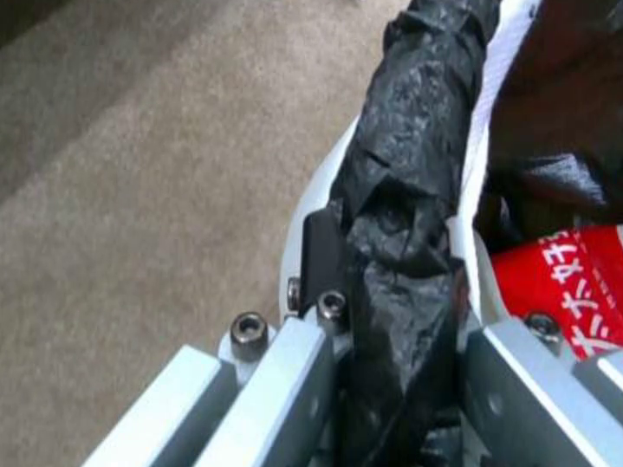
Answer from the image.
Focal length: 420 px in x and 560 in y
Q: What's the range from the camera to point column 71, row 15?
A: 51cm.
Q: Tell me the depth offset from point column 206, row 254 to point column 351, row 7.
A: 17cm.
Q: How far is point column 71, row 15 away from point column 243, row 113?
A: 23cm.
